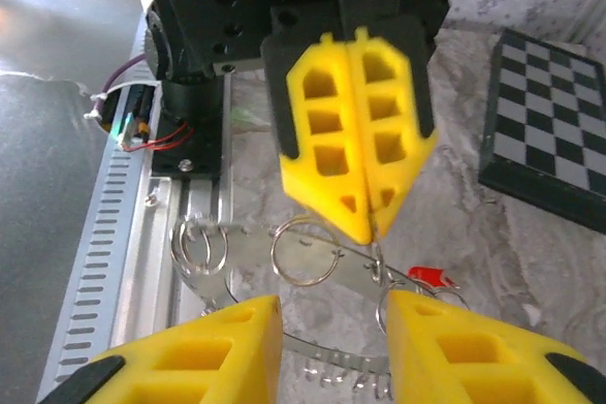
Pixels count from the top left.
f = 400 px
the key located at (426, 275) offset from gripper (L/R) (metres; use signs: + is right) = 0.095
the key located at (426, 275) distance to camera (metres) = 0.397
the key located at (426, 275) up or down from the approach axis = down
